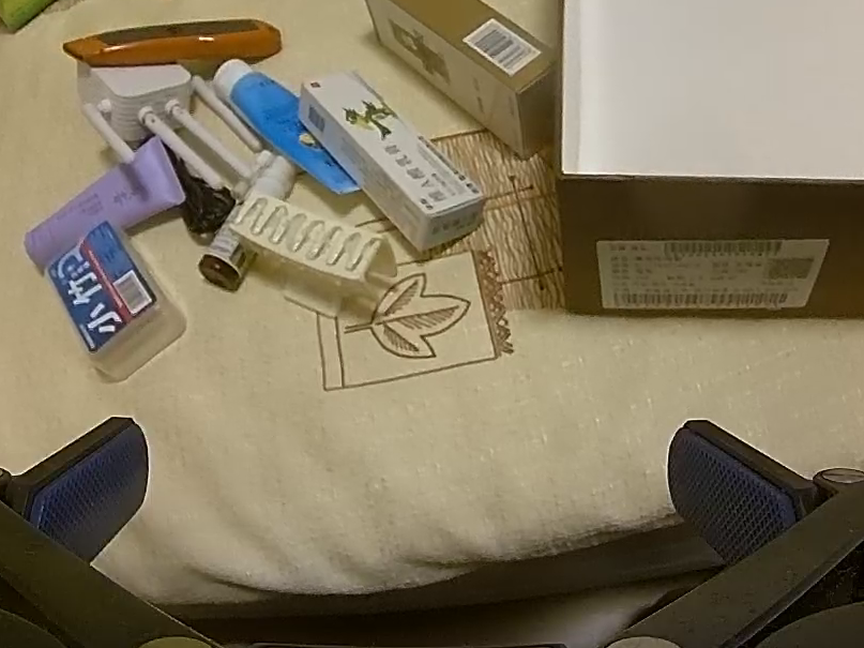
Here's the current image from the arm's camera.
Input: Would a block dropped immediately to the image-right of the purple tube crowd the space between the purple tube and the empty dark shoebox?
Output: yes
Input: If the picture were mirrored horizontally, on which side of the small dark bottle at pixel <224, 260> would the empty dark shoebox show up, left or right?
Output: left
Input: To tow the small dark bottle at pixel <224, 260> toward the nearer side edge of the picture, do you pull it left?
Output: yes
